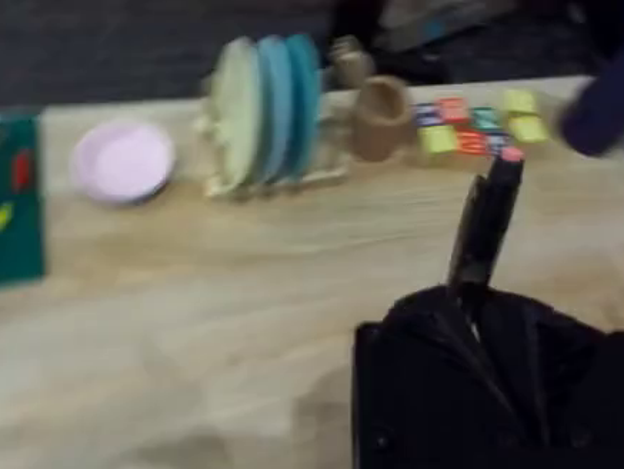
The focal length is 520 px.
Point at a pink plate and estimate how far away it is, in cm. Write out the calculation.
Pixel: (124, 162)
Opposite edges: (70, 161), (174, 161)
Apparent size = 174 - 70 = 104 px
Real size: about 8.6 cm
Distance = focal length * real size / apparent size = 520 * 8.6 / 104 = 43.0 cm
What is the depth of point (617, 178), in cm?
57.8
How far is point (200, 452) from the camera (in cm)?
38.2
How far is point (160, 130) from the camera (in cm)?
48.8
